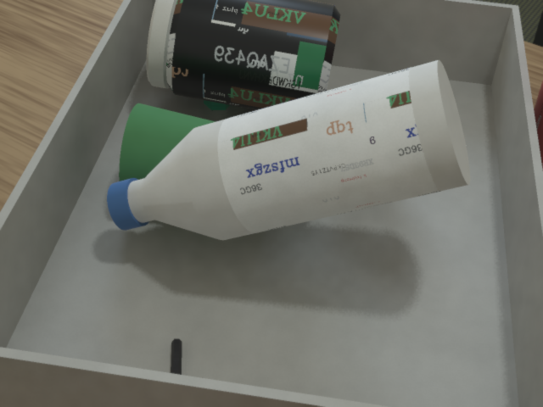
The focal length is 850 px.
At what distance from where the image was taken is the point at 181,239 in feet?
1.815

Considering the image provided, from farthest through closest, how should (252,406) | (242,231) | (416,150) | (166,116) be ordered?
(166,116), (242,231), (416,150), (252,406)

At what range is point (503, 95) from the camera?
0.647m

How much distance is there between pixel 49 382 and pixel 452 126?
238 millimetres

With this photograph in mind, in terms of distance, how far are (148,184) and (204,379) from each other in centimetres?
15.0

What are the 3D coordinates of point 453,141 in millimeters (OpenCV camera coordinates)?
(92, -32, 429)

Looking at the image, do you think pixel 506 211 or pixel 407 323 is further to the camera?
pixel 506 211

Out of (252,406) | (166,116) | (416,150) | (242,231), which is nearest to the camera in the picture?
(252,406)

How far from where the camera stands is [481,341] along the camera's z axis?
0.502 meters

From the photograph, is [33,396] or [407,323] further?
[407,323]

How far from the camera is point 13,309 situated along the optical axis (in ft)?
1.588

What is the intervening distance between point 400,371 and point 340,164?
0.130 metres

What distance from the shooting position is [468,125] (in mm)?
665

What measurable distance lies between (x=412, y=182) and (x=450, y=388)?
124 mm

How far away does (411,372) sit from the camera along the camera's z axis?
0.482m

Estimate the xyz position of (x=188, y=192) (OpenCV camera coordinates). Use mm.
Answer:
(-46, -6, 467)

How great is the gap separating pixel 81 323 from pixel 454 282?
232 millimetres

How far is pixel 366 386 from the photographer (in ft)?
1.554

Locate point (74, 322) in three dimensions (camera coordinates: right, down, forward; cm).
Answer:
(-11.6, 7.0, 49.7)

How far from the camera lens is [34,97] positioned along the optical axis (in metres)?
0.668

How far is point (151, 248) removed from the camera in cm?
54.6

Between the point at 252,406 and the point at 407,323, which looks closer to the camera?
the point at 252,406

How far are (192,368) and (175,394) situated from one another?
90mm
